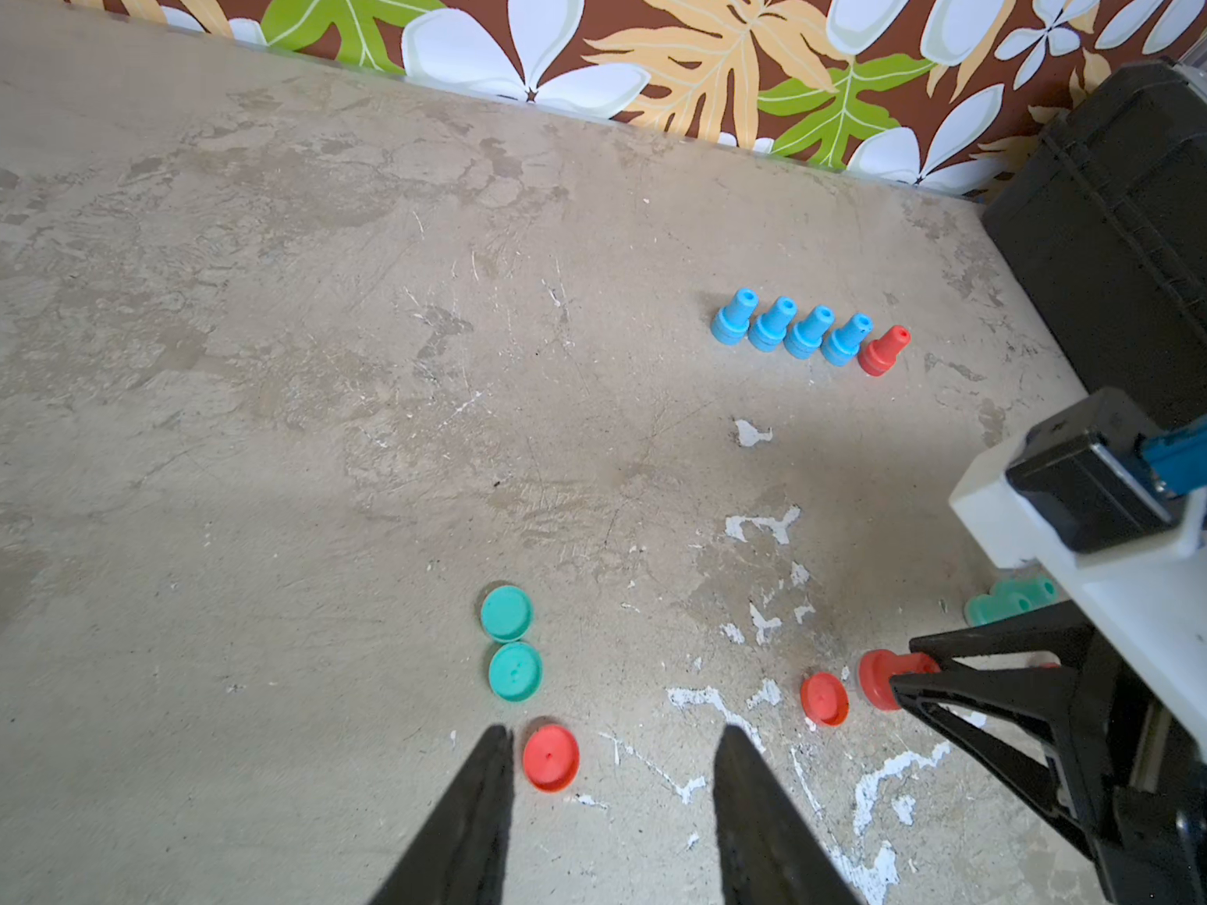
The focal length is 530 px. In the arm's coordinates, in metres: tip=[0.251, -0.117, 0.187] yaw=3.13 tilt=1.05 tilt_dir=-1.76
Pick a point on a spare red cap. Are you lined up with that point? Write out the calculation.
Spare red cap: pixel (549, 755)
Where the gripper would land if lowered vertically: (503, 786)
Offset right in the image ≈ 0.020 m
Offset up in the image ≈ 0.012 m
Image right, in the arm's axes = (cos(yaw), sin(yaw)) = (cos(3.13), sin(3.13)) = (-1.000, 0.012)
Image up, in the arm's axes = (-sin(yaw), cos(yaw)) = (-0.012, -1.000)
Move = offset right * image right + offset up * image up = 0.020 * (-1.000, 0.012) + 0.012 * (-0.012, -1.000) = (-0.020, -0.012) m
Target = tip + move = (0.251, -0.117) + (-0.020, -0.012) = (0.231, -0.129) m
Distance to move = sqrt((-0.020)^2 + (-0.012)^2) = 0.023 m
Lined up (within 0.02 m)? 0.023 >= 0.02, so no
